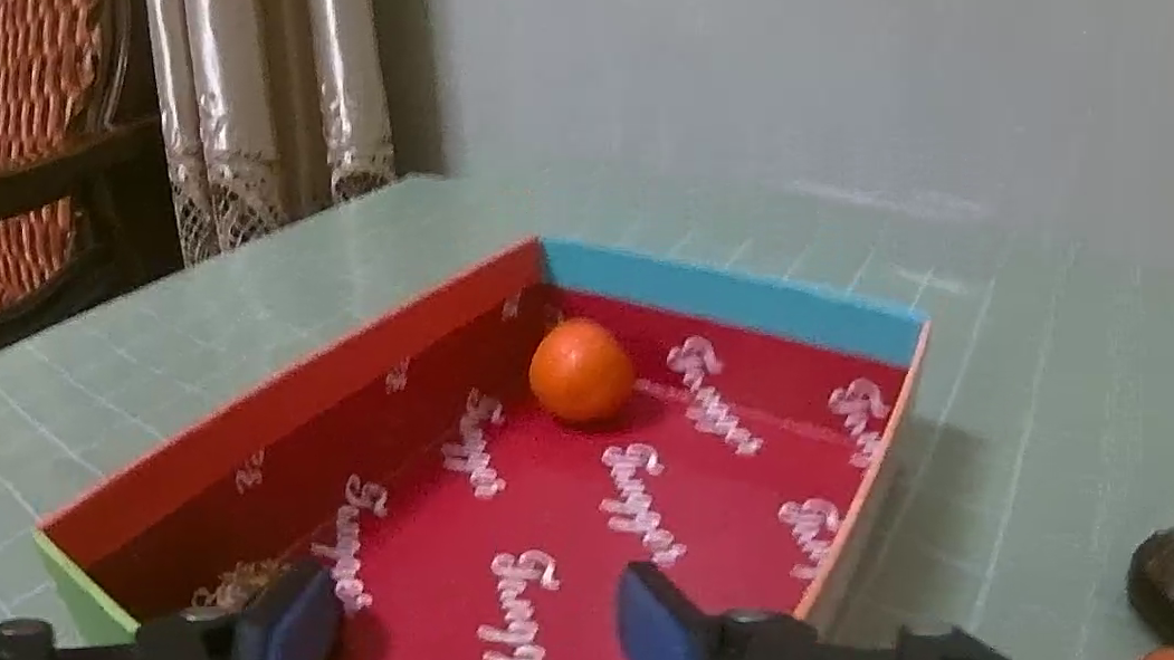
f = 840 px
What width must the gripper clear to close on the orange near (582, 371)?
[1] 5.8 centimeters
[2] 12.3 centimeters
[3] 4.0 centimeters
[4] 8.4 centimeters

[3]

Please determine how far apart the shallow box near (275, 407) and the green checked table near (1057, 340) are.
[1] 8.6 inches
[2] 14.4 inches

[2]

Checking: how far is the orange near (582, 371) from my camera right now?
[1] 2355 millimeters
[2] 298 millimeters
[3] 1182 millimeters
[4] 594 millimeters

[2]

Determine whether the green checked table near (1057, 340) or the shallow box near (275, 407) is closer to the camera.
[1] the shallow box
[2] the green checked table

[1]

